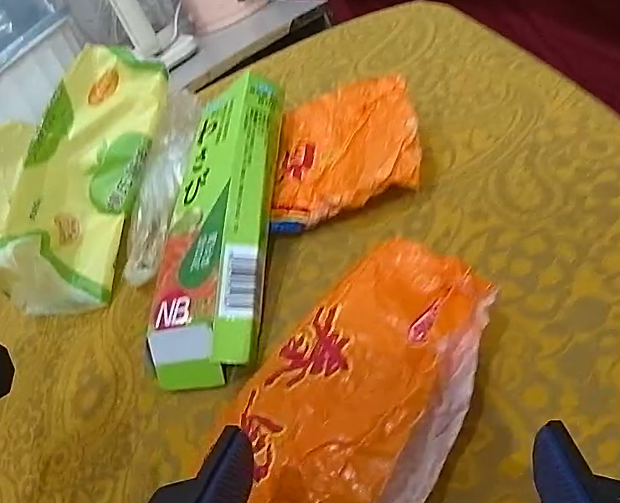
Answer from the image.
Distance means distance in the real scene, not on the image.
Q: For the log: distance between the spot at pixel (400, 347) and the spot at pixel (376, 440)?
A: About 3.1 cm
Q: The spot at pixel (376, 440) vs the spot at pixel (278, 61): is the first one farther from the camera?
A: No
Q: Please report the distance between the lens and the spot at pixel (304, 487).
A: About 12.8 cm
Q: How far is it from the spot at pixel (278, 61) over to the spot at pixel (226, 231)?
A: About 29.3 cm
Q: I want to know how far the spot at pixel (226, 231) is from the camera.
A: About 22.4 cm
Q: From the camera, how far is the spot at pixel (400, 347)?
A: About 15.0 cm
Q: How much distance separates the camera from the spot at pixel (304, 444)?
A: About 13.7 cm
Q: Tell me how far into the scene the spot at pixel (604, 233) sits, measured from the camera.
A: About 17.9 cm
